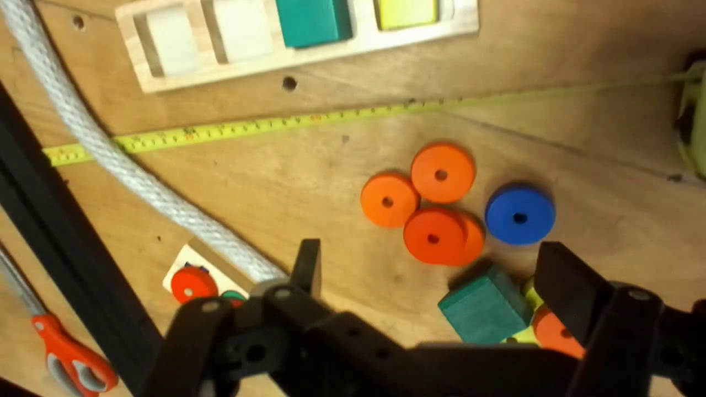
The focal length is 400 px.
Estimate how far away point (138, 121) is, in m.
0.297
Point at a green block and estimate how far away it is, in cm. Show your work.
Position in the image: (314, 22)
Edges: (281, 24), (351, 24)
Span in pixels = 351 - 281 = 70 px
Real span ≈ 3.7 cm
Distance = focal length × real span / span in pixels = 400 × 3.7 / 70 = 21.1 cm
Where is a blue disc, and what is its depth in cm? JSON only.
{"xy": [519, 215], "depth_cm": 23.4}
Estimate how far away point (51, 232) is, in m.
0.352
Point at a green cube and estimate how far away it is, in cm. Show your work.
Position in the image: (485, 308)
Edges: (455, 330), (519, 290)
Span in pixels = √((519 - 455)² + (330 - 290)²) = 75 px
Real span ≈ 4.6 cm
Distance = focal length × real span / span in pixels = 400 × 4.6 / 75 = 24.5 cm
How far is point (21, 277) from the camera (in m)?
0.402
